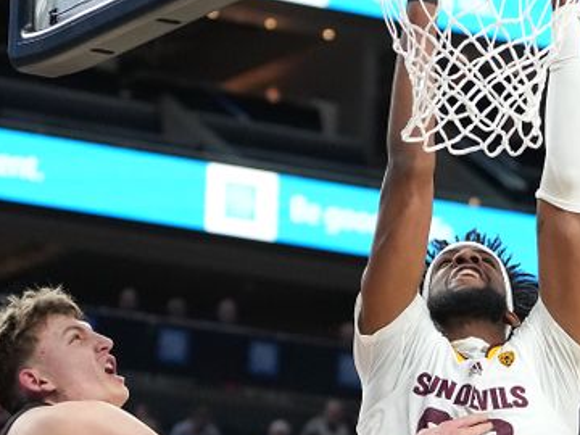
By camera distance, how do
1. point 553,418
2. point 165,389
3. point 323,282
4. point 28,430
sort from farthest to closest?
point 323,282 > point 165,389 > point 553,418 > point 28,430

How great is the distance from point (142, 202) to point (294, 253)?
1.98m

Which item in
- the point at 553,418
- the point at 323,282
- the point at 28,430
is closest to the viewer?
the point at 28,430

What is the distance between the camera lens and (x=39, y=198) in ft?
74.8

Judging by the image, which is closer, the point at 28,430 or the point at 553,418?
the point at 28,430

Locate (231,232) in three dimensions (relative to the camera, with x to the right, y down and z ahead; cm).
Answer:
(-63, 16, 2379)

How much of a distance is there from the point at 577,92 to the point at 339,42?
22504 millimetres

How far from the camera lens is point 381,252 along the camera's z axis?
20.2ft

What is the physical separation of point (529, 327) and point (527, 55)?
825 millimetres

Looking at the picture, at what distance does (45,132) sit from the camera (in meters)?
22.9

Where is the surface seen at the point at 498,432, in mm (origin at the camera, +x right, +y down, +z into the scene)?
(565, 583, 6003)

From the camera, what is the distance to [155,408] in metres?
22.5

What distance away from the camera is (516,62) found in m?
6.51

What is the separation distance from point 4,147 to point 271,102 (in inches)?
207

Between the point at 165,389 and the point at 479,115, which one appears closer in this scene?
the point at 479,115

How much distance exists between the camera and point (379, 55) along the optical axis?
28.9 m

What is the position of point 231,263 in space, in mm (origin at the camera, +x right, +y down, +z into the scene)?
(-703, 550, 26677)

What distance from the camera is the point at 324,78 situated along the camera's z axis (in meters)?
28.8

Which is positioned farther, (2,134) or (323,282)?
(323,282)

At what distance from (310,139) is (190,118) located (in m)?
1.61

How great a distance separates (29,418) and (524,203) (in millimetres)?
20359

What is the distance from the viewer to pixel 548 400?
6.11 m

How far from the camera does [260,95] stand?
28769mm
